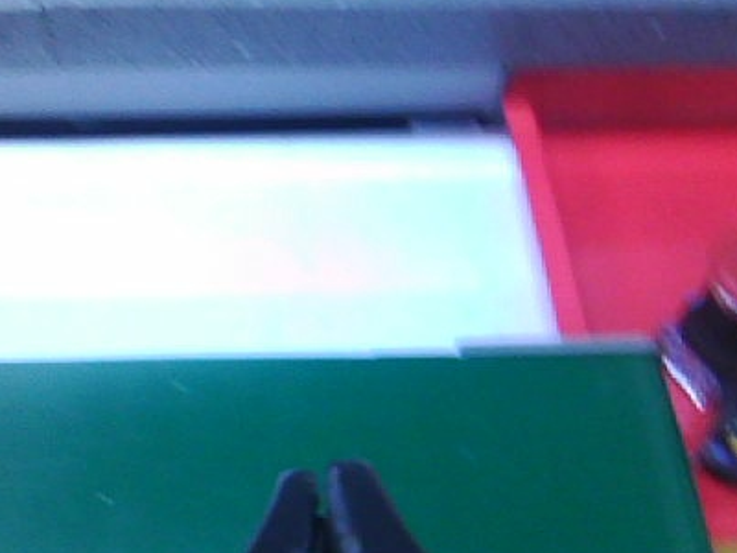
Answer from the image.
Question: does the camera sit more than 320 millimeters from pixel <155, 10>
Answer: yes

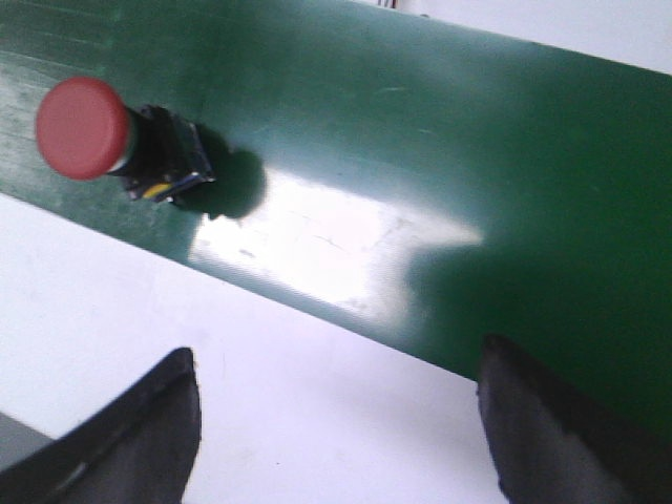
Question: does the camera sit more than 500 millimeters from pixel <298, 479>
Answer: no

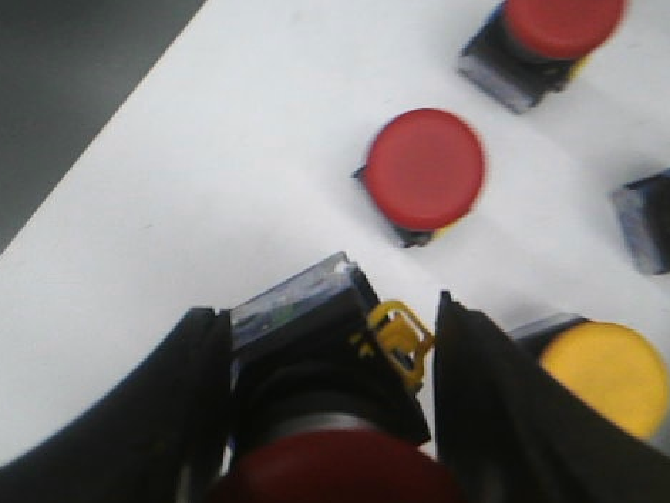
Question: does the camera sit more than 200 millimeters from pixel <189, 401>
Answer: no

